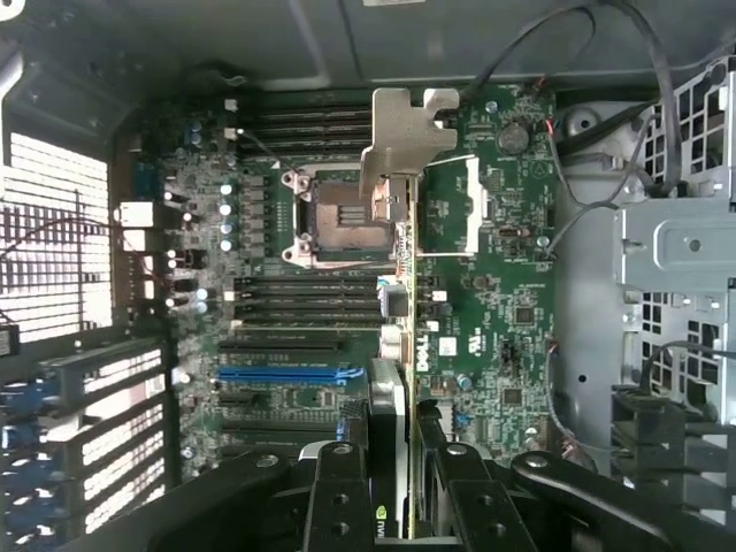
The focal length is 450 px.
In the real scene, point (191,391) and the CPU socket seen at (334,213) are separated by 175 millimetres, point to point.
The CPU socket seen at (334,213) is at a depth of 328 millimetres.
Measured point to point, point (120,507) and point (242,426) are 91 millimetres apart.
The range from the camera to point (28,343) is 239 millimetres.
